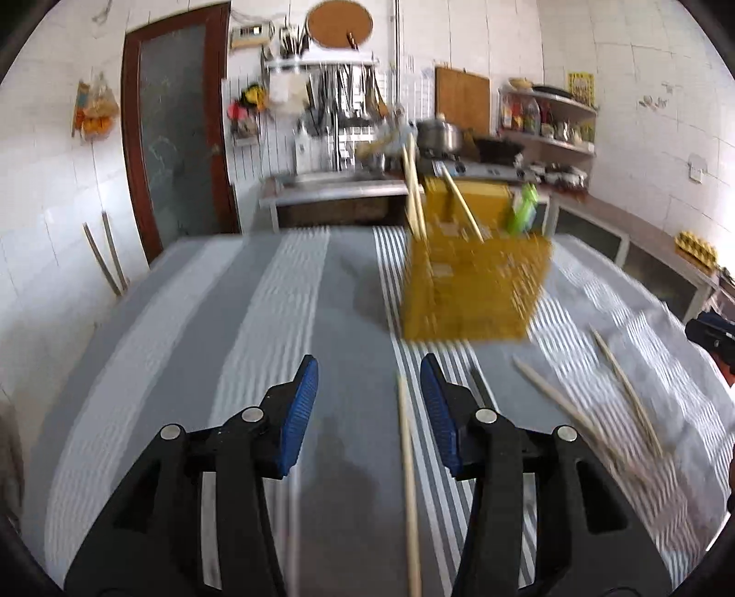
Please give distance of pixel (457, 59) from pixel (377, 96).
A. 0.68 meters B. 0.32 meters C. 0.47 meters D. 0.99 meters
A.
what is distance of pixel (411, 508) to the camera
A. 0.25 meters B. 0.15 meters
B.
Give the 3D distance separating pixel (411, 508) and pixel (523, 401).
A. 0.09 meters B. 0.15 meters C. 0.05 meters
B.
